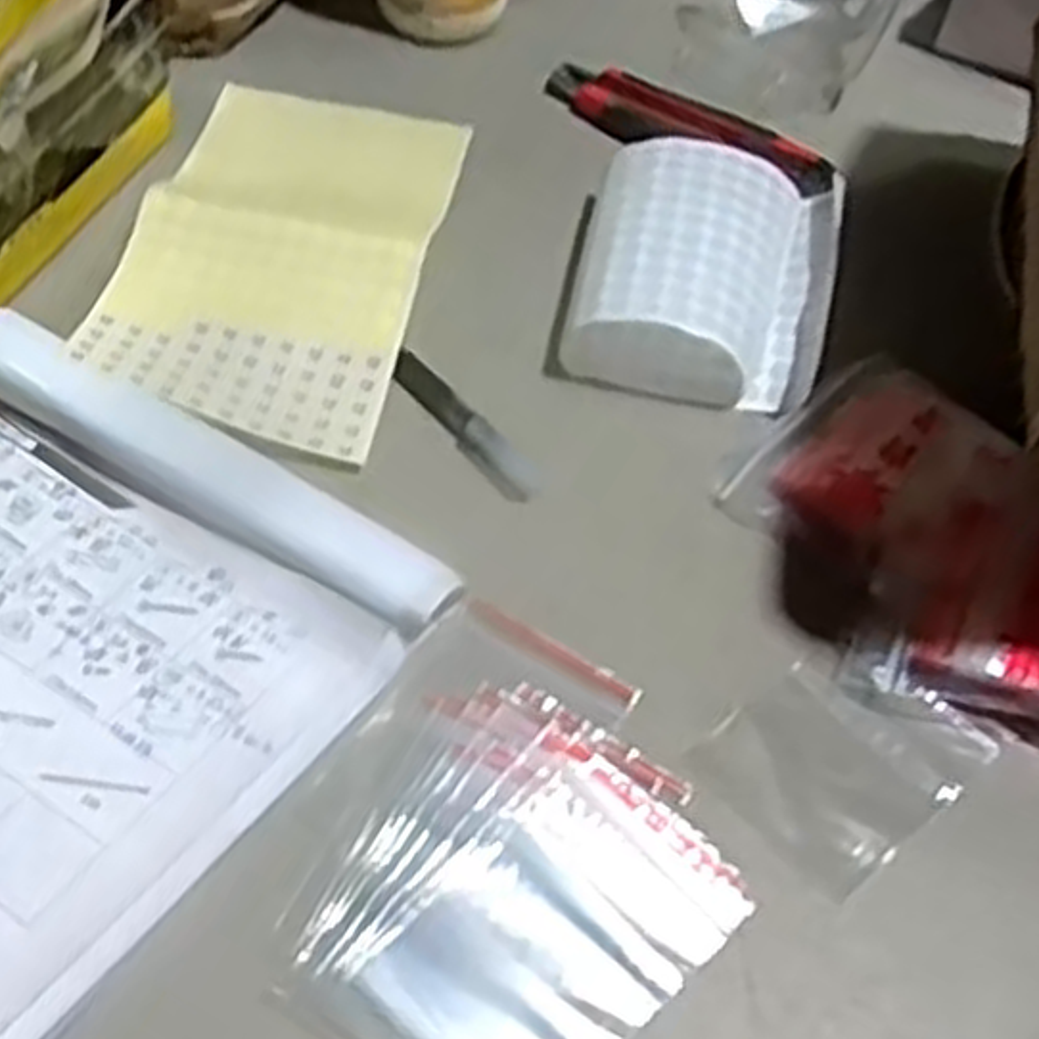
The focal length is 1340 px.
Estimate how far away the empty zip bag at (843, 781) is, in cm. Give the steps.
Edges: (802, 878), (962, 720)
True span ~ 7.7 cm
Span in pixels = sqrt((962 - 802)**2 + (878 - 720)**2) = 225 px
Distance from the camera = focal length * true span / span in pixels = 1340 * 7.7 / 225 = 45.9 cm
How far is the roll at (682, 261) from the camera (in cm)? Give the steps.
Edges: (727, 146), (675, 403)
True span ~ 11.3 cm
Span in pixels = sqrt((727 - 675)**2 + (403 - 146)**2) = 262 px
Distance from the camera = focal length * true span / span in pixels = 1340 * 11.3 / 262 = 57.8 cm
